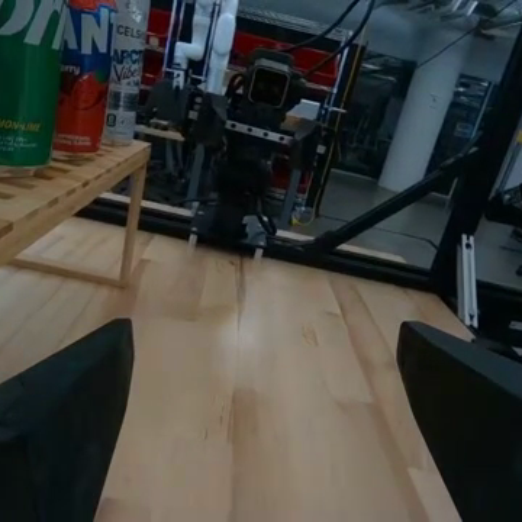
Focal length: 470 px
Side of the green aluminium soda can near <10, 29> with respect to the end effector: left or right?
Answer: Left
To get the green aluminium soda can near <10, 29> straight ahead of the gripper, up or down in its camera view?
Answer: Up
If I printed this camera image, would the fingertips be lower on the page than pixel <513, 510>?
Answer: No
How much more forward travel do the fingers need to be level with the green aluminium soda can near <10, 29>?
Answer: Roughly 15.6 centimeters
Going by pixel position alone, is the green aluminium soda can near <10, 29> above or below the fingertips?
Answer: Above
